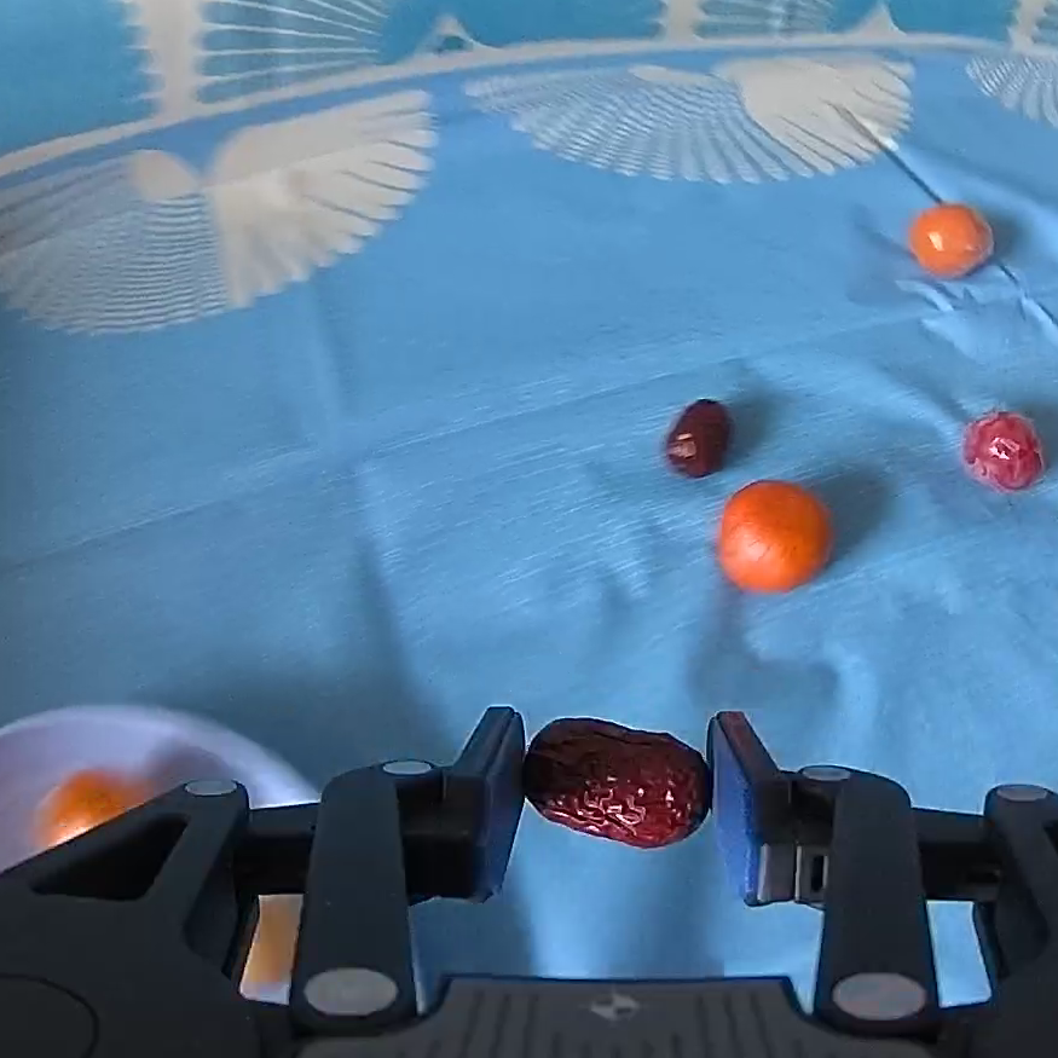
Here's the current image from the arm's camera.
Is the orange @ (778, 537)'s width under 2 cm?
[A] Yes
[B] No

B

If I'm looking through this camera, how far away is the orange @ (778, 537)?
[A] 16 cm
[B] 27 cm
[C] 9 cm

B

